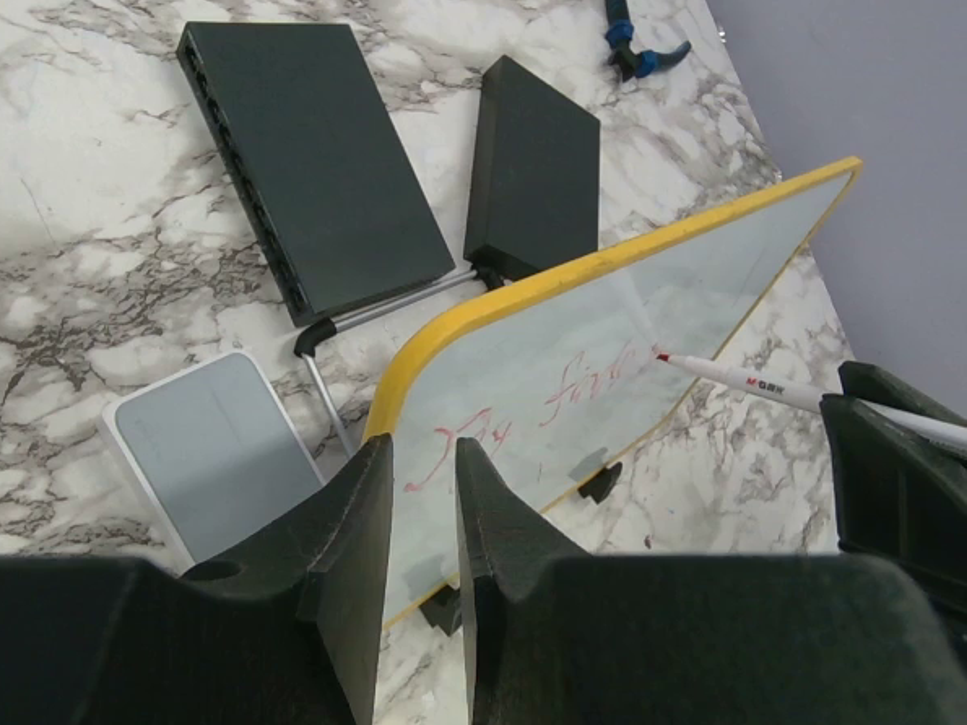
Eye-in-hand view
> In the direction the gripper is pointing, how far off is the marker? Give it in cm.
About 6.9 cm, forward only.
> Need the left-right offset of the whiteboard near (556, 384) wrt the fingertips. Give it in cm.
4.3 cm right or so.
> The marker, left of the hand or right of it?
I'd say right.
